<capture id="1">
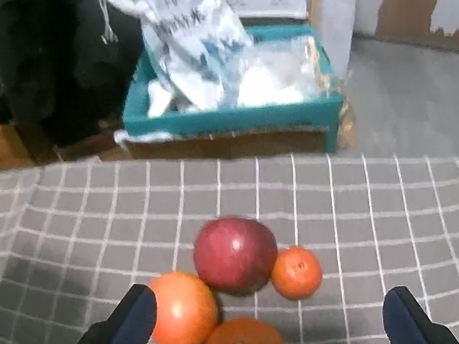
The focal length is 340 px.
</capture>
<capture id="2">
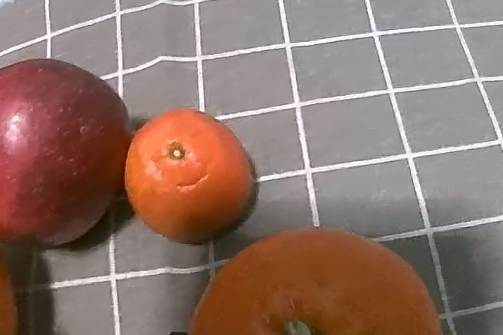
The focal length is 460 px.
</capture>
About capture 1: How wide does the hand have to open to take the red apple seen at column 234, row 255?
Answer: Something like 68 millimeters.
